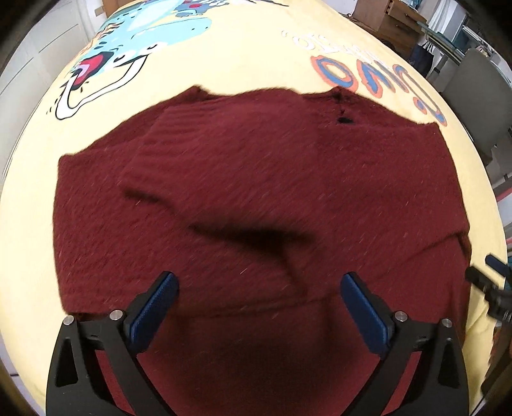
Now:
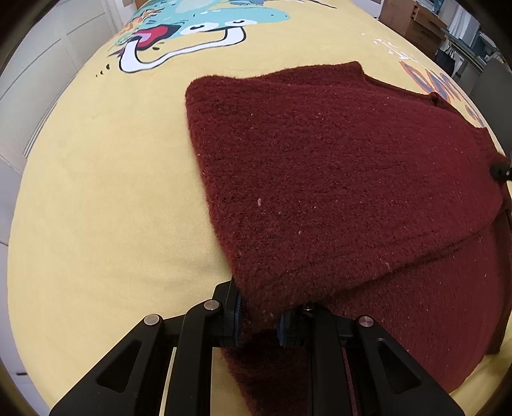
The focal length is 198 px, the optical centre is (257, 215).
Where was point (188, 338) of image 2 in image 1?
on the gripper
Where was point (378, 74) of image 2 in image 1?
[251, 84]
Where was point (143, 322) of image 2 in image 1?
on the gripper
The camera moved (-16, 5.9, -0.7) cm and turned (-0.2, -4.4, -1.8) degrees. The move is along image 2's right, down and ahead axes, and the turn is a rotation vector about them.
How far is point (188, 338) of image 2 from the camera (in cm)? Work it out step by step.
Same point in image 1: it moves with the camera, so can't triangulate
Depth ≈ 5.6 cm
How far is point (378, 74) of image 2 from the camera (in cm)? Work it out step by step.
Same point in image 1: (251, 84)
Lens distortion: too large to triangulate
Depth ≈ 18.5 cm
